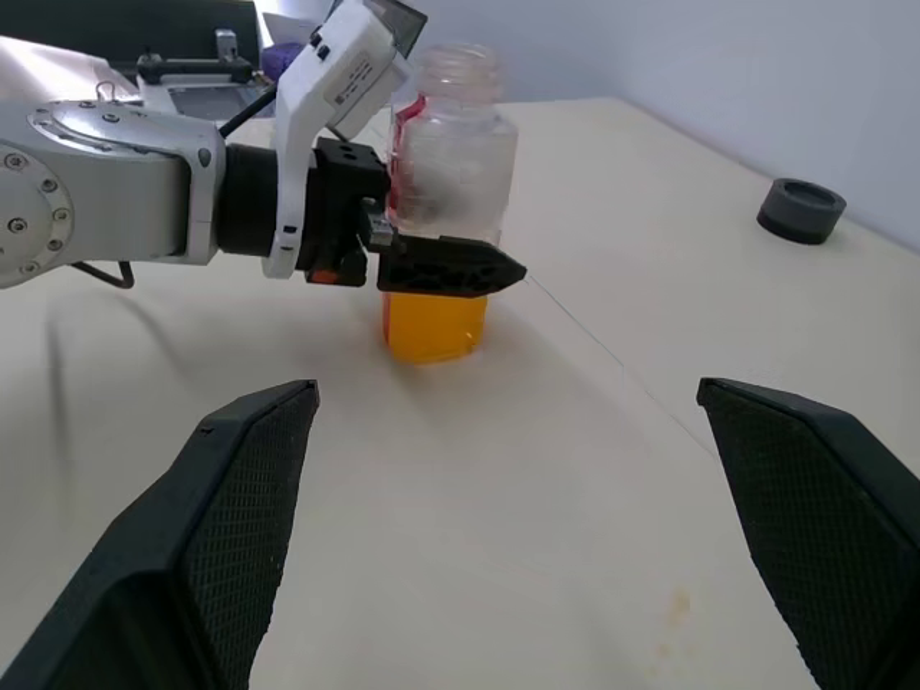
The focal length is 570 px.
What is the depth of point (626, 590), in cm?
22.9
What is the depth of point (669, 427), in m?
0.30
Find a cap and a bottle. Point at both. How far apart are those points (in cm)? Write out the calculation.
Cap: pixel (799, 212), depth ≈ 47.4 cm
Bottle: pixel (452, 140), depth ≈ 23.7 cm
Offset across the image ≈ 29.4 cm
Depth offset = 47.4 - 23.7 = 23.7 cm
Straight-line distance = sqrt(offset across the image^2 + depth offset^2) = sqrt(29.4^2 + 23.7^2) = 37.8 cm
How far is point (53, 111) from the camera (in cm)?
21.1
